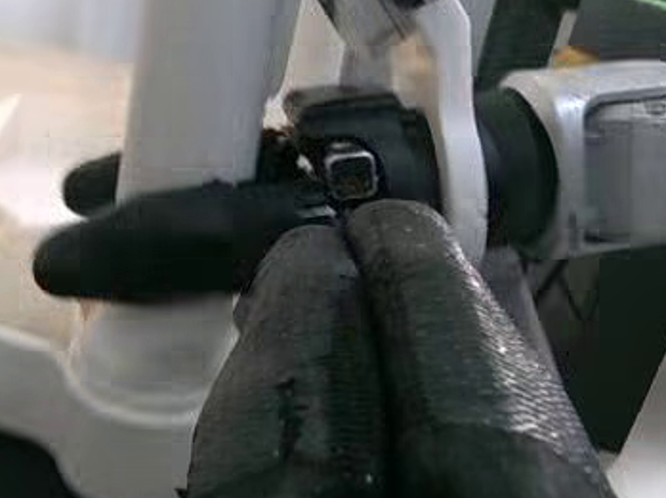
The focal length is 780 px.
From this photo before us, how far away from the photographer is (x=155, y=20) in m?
0.194

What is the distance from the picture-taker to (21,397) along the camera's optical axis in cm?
24.5

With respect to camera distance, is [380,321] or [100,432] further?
[100,432]

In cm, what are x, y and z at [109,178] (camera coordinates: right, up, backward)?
(-7.0, 2.2, -24.2)

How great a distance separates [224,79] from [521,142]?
8.9 cm

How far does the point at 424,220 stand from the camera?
8.6 cm

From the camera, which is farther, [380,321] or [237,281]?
[237,281]

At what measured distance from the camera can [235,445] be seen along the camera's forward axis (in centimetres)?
6.7

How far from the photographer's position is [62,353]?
0.239 metres

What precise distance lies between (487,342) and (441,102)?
5.77 inches

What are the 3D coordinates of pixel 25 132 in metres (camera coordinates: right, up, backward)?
(-0.162, 0.062, -0.402)

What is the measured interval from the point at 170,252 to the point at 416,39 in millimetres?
84

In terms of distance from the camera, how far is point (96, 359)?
0.751 ft

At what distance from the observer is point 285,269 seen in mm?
82

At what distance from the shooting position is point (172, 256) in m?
0.193

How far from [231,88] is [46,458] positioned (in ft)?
0.432

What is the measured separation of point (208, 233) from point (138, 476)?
3.28 inches

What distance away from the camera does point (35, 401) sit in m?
0.245

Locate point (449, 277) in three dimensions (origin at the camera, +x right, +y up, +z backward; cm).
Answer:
(1.1, -0.3, -7.5)

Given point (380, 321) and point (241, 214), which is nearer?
point (380, 321)
